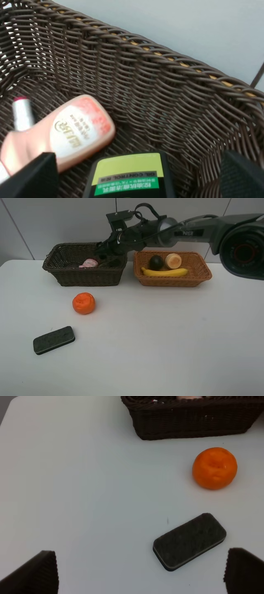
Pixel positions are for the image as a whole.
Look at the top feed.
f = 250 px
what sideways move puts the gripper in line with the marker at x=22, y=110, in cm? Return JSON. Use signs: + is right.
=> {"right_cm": -11.8}
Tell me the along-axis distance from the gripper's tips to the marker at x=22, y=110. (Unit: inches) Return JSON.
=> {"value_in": 5.5}
